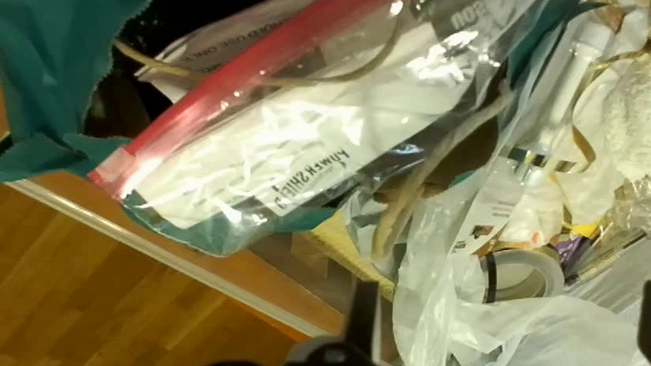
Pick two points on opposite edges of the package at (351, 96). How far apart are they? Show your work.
True size: about 8.1 cm
Opposite edges: (295, 15), (402, 170)
Size in pixels = sqrt((402 - 295)^2 + (170 - 15)^2) = 188 px
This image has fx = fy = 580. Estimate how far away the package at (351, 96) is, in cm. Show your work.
Distance = focal length * true size / size in pixels = 580 * 8.1 / 188 = 25.0 cm
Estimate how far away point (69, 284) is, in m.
1.762
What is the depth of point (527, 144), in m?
0.311
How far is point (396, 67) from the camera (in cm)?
24.5
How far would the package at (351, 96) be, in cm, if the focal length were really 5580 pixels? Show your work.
Distance = focal length * true size / size in pixels = 5580 * 8.1 / 188 = 240.4 cm
